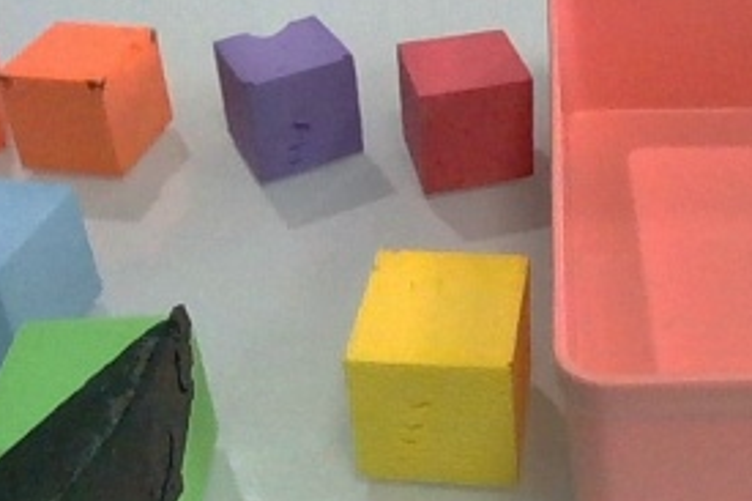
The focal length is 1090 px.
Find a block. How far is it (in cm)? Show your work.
Position in the image: (438, 338)
Endpoints: (432, 480), (442, 253)
Span in pixels = sqrt((442 - 432)^2 + (480 - 253)^2) = 227 px
True span: about 8.4 cm
Distance from the camera = focal length * true span / span in pixels = 1090 * 8.4 / 227 = 40.3 cm
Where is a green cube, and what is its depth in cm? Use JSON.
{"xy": [56, 357], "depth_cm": 37.7}
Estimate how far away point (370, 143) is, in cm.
61.6
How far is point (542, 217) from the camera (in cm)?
55.5
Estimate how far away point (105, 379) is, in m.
0.09
